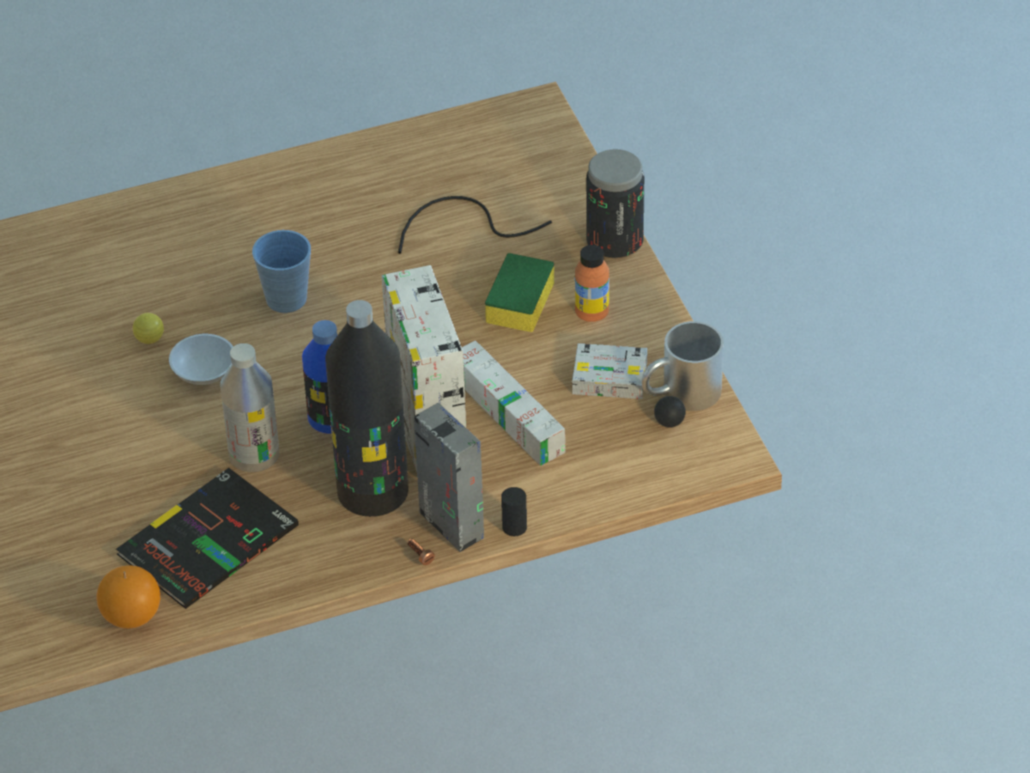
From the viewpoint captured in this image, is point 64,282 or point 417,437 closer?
point 417,437

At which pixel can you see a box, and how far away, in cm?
[449, 477], 370.0 cm

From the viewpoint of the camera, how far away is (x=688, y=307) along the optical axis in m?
5.11

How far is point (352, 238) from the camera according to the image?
13.680 ft

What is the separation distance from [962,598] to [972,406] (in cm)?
39.8

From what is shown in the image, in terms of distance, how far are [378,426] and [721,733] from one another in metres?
1.01

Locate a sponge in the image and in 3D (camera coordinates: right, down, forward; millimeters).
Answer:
(519,292), at (6, -121, 4037)

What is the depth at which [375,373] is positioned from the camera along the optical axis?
365.5cm

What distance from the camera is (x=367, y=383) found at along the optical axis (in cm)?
365.6

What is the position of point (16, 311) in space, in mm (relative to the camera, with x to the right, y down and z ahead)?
(-649, -98, 4085)

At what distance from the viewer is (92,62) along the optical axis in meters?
5.57

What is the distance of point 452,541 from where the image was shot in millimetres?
3781

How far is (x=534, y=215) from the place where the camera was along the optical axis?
165.15 inches

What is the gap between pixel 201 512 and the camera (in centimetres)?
381.9

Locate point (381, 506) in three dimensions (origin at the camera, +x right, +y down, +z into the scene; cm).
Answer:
(-16.2, 14.6, 381.1)

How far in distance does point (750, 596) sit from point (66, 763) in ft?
3.40

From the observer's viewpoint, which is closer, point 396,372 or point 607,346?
point 396,372

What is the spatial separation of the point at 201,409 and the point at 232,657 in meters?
0.75

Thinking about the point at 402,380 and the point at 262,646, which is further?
the point at 262,646
